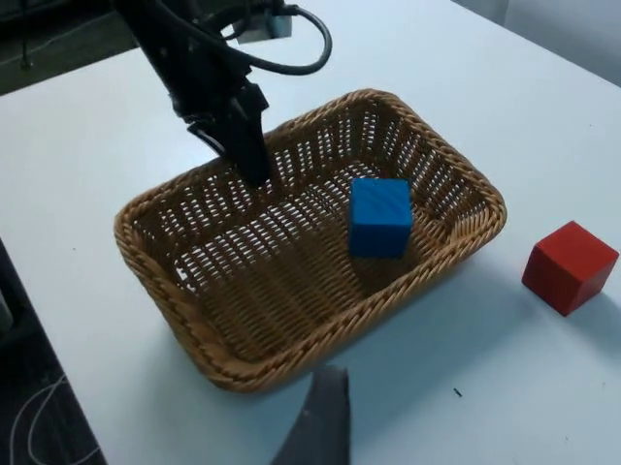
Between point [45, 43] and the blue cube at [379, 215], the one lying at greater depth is point [45, 43].
